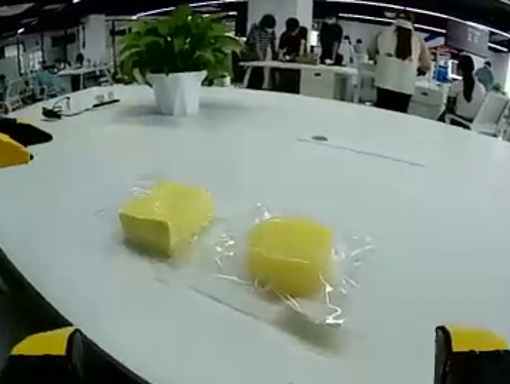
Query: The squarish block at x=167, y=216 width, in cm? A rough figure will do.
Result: I'd say 10 centimetres.
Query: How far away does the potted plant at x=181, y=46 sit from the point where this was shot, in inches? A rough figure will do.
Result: I'd say 28 inches.
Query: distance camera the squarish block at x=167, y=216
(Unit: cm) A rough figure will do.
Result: The camera is 30 centimetres from the squarish block at x=167, y=216.
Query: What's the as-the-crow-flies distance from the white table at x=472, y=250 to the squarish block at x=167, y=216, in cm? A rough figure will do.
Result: That's roughly 37 centimetres.
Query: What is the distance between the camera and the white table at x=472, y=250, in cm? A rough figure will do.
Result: Around 31 centimetres.
